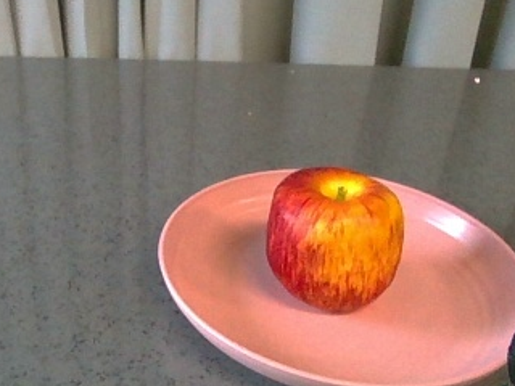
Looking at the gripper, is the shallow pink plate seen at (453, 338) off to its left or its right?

right

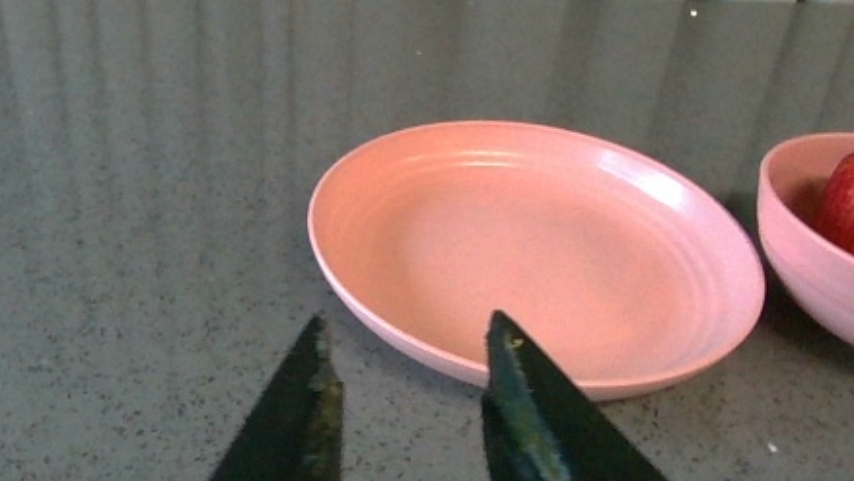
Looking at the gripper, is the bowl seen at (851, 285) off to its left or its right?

right

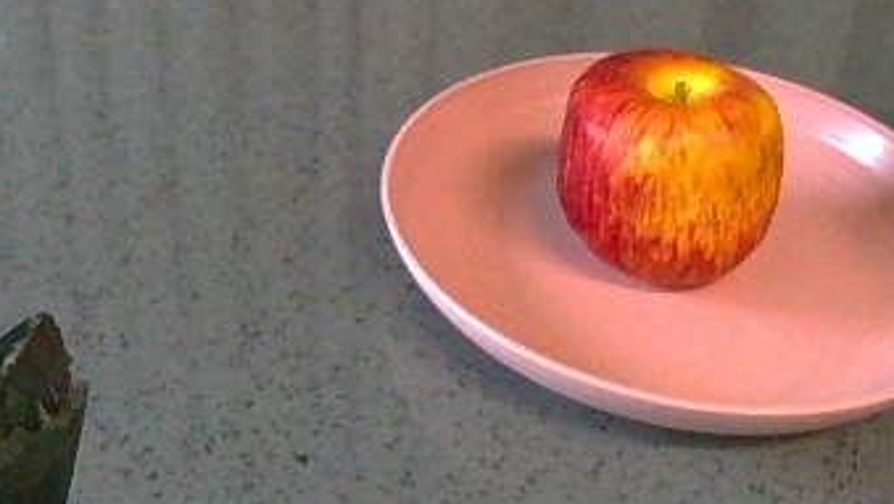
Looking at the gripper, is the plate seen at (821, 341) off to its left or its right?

right

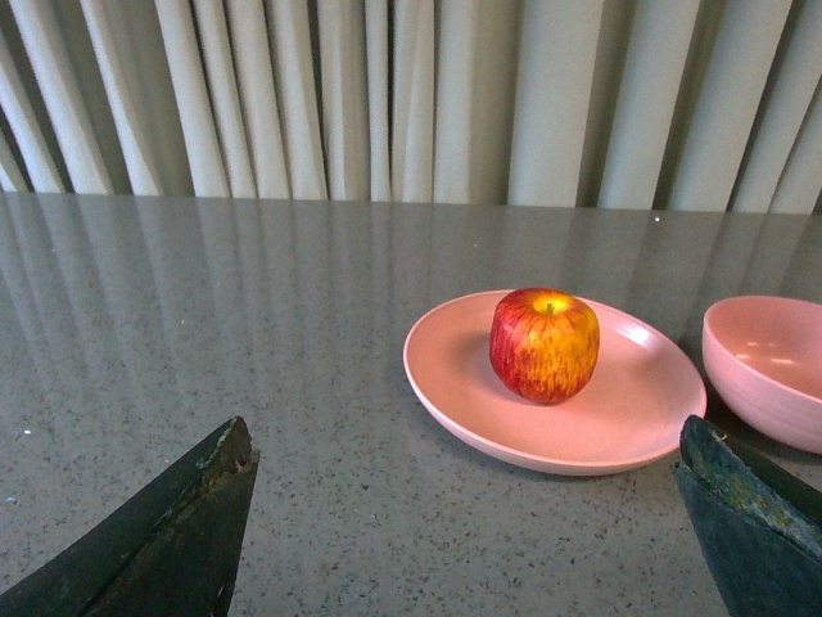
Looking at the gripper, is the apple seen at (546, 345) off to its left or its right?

right

